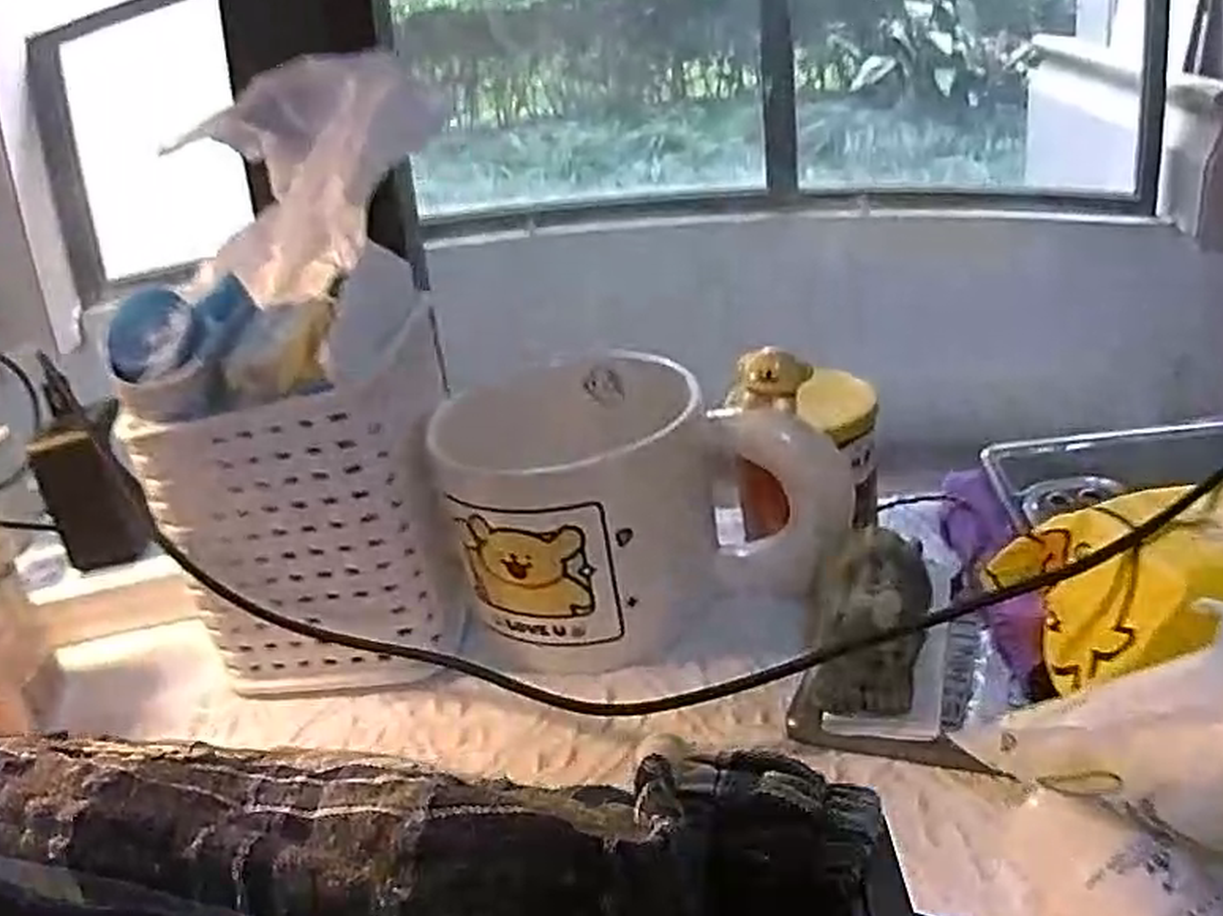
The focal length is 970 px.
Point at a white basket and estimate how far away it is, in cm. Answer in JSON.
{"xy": [307, 499], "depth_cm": 29.2}
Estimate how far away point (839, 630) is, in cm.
27.8
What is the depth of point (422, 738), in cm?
31.5
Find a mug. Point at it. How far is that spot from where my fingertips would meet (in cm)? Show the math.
Where the fingertips would meet: pixel (750, 867), depth: about 12.9 cm
Mug: pixel (579, 479), depth: about 29.7 cm
Ahead = object depth - fingertip depth = 29.7 - 12.9 = 16.8 cm
Right of the fingertips: about -5.2 cm
Down from the fingertips: about -7.4 cm
Total distance = sqrt(ahead^2 + right^2 + down^2) = sqrt(16.8^2 + (-5.2)^2 + (-7.4)^2) = 19.1 cm
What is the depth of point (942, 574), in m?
0.341
